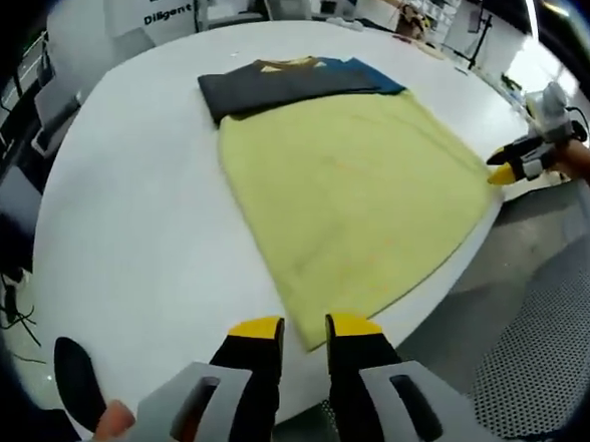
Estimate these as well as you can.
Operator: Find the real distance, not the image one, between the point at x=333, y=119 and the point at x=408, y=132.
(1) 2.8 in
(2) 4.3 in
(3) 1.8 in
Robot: 2
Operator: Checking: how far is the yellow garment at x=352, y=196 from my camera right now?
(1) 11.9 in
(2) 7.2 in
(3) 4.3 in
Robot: 2
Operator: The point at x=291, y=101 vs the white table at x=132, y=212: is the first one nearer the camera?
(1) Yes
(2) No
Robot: 2
